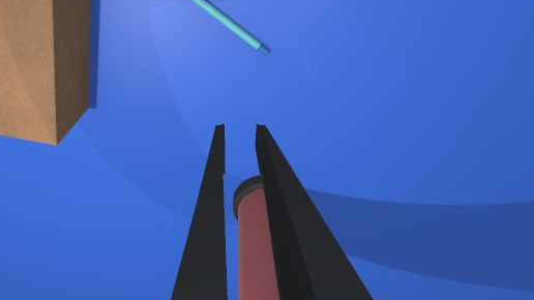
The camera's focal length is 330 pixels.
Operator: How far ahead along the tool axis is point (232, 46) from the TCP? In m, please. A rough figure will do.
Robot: 0.23
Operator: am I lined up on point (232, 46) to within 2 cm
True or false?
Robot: False.
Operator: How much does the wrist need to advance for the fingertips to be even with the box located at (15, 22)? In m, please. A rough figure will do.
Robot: 0.16
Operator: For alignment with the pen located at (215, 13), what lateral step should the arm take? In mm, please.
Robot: left by 11
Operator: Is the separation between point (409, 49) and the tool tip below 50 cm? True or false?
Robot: True.
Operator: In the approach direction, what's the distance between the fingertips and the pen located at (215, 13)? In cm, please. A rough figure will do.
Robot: 23
